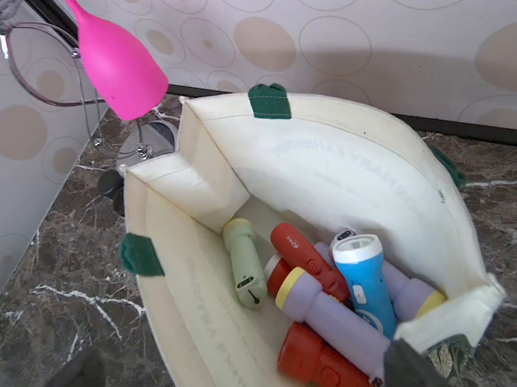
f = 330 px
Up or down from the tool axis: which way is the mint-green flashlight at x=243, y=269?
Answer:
down
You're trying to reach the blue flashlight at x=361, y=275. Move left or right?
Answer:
right
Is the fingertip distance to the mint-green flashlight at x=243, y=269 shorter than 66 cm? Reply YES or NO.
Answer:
YES
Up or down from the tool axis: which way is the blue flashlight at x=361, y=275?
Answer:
down
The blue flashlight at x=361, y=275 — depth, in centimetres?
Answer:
31.9
